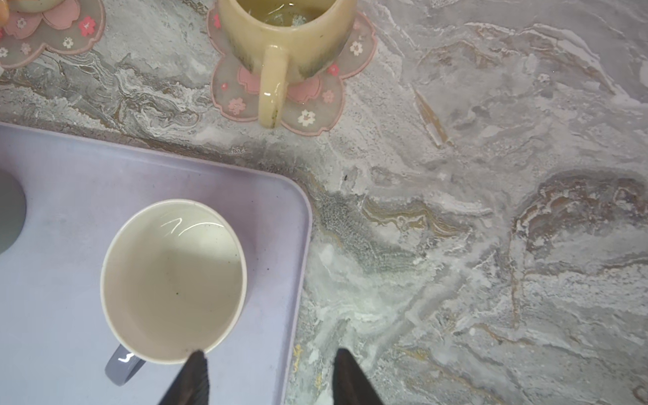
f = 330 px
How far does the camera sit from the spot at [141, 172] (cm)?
26.8
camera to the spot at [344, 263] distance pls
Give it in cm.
28.4
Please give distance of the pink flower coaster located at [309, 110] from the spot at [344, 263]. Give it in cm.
12.5
